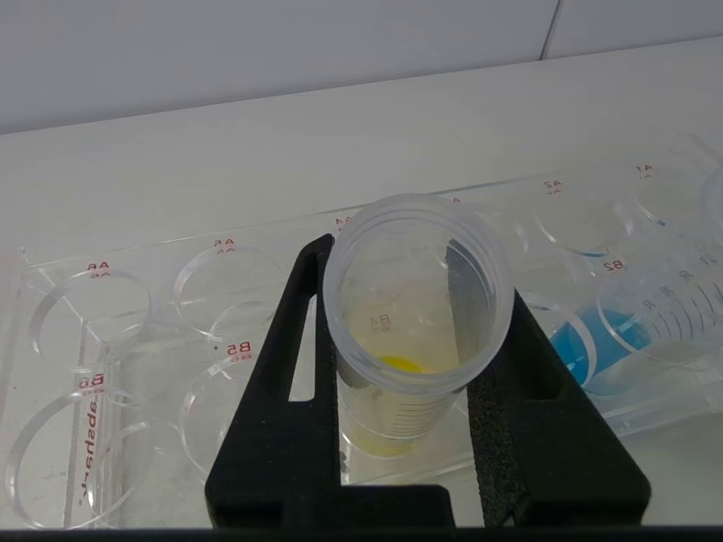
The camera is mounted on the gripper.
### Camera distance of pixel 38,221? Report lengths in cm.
25.1

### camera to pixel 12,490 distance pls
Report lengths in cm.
17.3

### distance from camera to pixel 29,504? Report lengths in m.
0.170

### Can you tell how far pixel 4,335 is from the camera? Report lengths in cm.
21.1

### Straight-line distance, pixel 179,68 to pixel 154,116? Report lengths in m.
0.037

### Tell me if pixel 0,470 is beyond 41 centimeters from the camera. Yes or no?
No.

